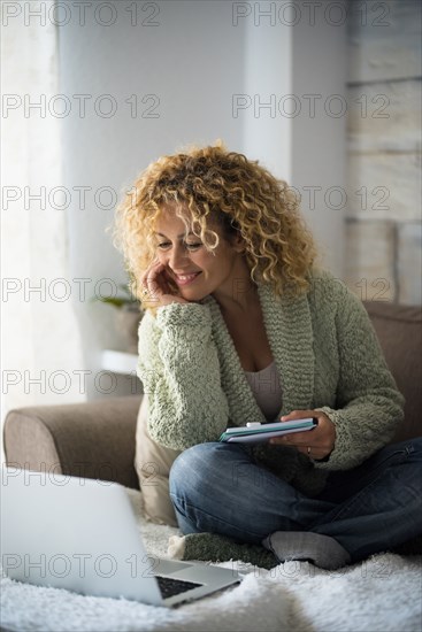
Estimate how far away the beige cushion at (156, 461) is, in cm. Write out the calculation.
Edges: (143, 396), (174, 526)
Real size ≈ 21.8 cm
Apparent size = √((174 − 143)² + (526 − 396)²) = 134 px
Focal length ≈ 1670 px
Distance = focal length × real size / apparent size = 1670 × 21.8 / 134 = 271.7 cm
